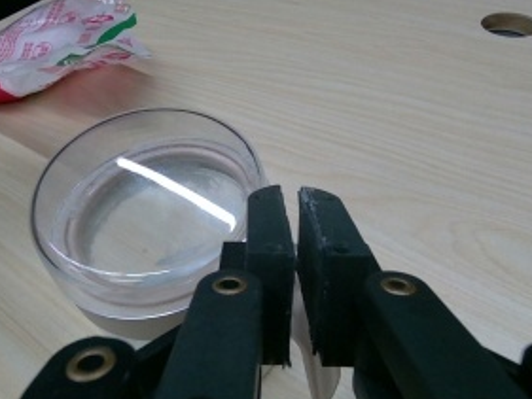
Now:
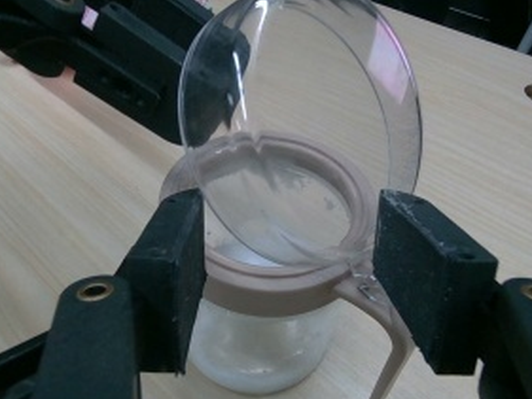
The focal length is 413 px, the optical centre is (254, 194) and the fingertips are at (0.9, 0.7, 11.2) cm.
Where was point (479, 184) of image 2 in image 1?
[437, 135]
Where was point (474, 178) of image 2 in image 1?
[430, 130]
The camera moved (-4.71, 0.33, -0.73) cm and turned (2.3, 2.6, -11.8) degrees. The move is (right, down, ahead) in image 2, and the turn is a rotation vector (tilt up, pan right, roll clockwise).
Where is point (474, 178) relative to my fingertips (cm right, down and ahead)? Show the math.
In image 1: (430, 130)
Lens distortion: small
With the camera's turn undone = (430, 130) rotated by (-2.3, -2.6, 11.8) degrees = (415, 182)
Shift in x = 415 − 474 = -59 px
Pixels from centre = 415 − 254 = 161 px
Depth = (focal length × move right − pixels from centre × move ahead) / shift = (413 × (-4.71) − 161 × (-0.73)) / (-59) = (-1945.23 − (-117.53)) / (-59) = -1827.7 / (-59) = 31.0 cm
Right of the camera = (x − centre x) × depth / focal length = (474 − 254) × 31.0 / 413 = 16.5 cm
Down from the camera = (y − centre y) × depth / focal length = (178 − 194) × 31.0 / 413 = -1.2 cm
Offset = (right, down, depth) − fingertips = (16.5, -1.2, 31.0) − (0.9, 0.7, 11.2) = (15.6, -1.9, 19.8) cm
If I closed now, would that point be between the fingertips? no
